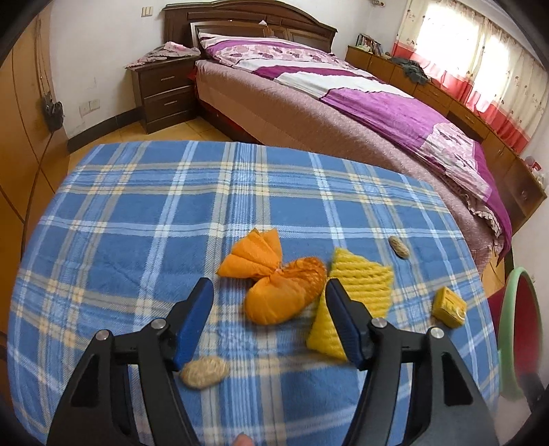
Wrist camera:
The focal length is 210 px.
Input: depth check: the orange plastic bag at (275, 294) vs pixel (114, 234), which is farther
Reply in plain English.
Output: Probably pixel (114, 234).
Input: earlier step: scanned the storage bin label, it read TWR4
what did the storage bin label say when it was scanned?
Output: the storage bin label read TWR4.
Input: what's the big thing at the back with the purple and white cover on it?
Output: a bed
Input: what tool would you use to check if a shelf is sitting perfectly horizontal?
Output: a spirit level
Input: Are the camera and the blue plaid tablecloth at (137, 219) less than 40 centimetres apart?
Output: Yes
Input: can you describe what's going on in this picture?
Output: a black two-fingered gripper is over a table in a bedroom, with a few small items like a crumpled orange thing laid out on it.
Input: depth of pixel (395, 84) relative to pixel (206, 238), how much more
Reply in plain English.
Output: Pixel (395, 84) is farther by 183.7 centimetres.
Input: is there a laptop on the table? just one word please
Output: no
